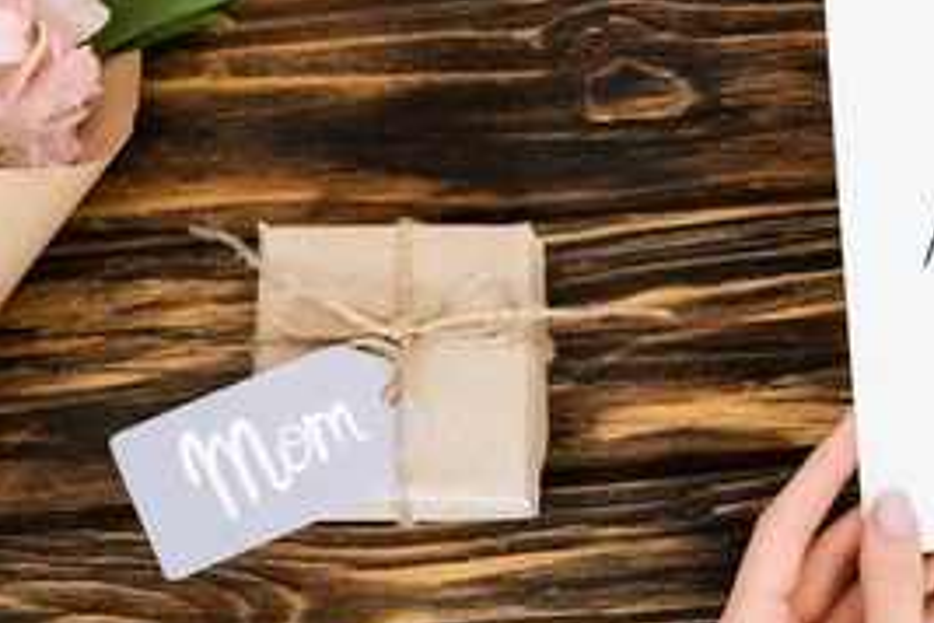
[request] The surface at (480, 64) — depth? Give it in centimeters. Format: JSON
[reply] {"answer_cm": 76.0}
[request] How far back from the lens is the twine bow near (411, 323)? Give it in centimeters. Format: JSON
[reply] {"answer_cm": 70.3}
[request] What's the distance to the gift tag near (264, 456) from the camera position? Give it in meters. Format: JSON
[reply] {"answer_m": 0.698}
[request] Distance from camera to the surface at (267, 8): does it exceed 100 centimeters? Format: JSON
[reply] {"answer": false}
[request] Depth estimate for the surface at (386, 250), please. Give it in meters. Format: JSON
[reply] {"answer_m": 0.716}
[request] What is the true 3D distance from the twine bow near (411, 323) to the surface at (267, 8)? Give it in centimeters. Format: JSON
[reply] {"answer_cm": 12.7}
